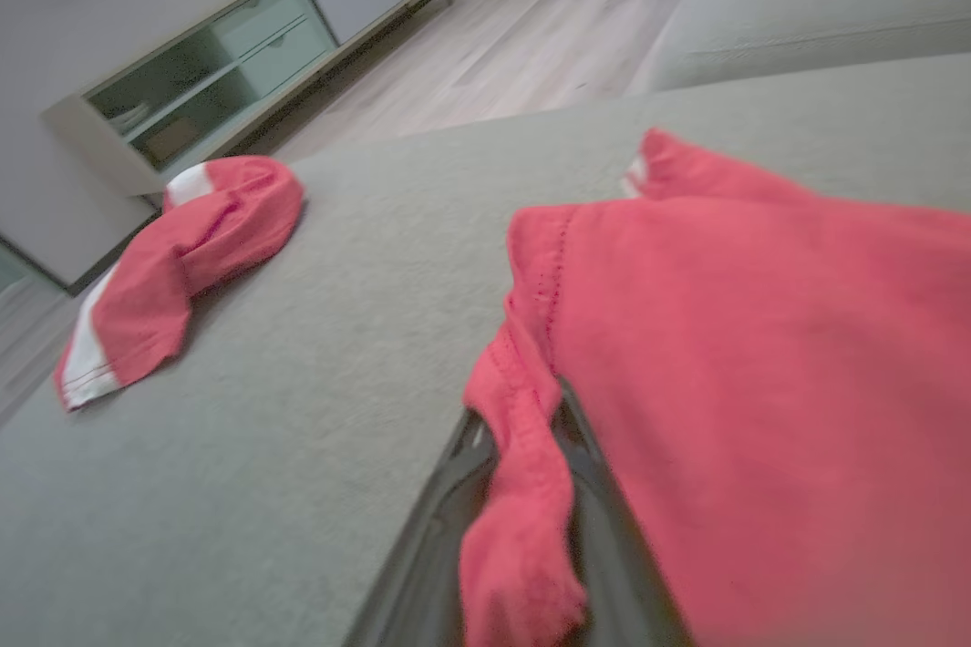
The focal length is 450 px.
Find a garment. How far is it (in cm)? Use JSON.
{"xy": [222, 229], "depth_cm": 29.9}
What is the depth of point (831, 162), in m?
0.175
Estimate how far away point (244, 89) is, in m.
1.734
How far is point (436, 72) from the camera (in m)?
1.782
